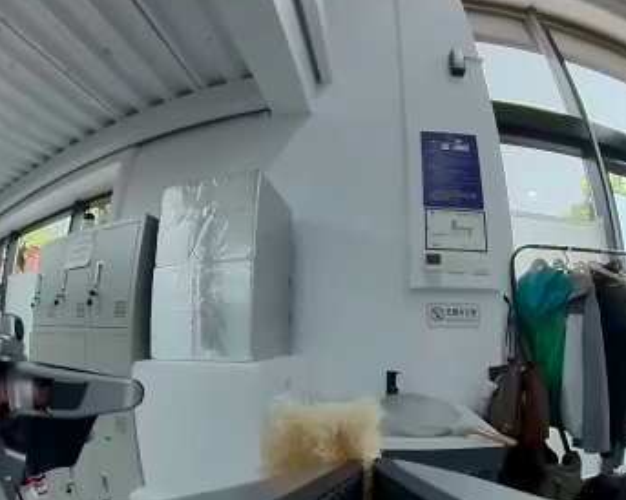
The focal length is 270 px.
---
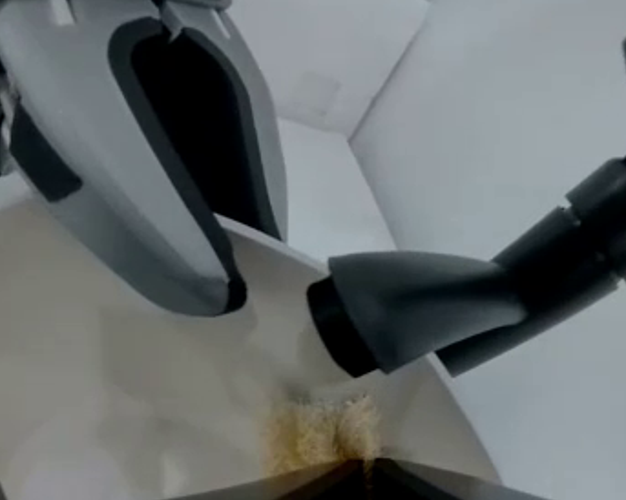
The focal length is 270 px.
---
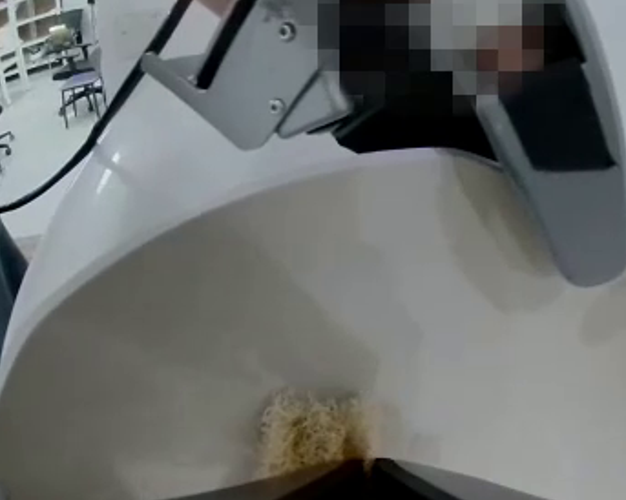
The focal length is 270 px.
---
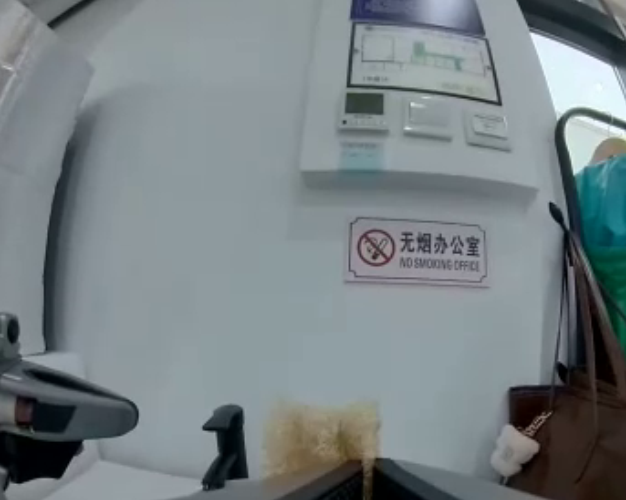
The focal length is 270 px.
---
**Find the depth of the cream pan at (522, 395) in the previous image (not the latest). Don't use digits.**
Ten centimetres.

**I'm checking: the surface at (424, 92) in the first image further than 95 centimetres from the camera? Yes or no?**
Yes.

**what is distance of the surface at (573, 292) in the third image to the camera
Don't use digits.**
Nine centimetres.

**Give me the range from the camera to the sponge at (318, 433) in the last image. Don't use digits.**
Eleven centimetres.

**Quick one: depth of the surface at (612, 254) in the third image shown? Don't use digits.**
Six centimetres.

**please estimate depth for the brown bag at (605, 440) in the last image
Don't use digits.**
Fourteen centimetres.

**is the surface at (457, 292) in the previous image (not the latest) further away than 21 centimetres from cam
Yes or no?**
No.

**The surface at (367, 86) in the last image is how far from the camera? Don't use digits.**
Fifty centimetres.

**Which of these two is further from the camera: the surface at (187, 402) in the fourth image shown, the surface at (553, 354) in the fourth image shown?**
The surface at (187, 402) in the fourth image shown.

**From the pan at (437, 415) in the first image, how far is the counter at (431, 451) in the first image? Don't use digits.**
Twenty-two centimetres.

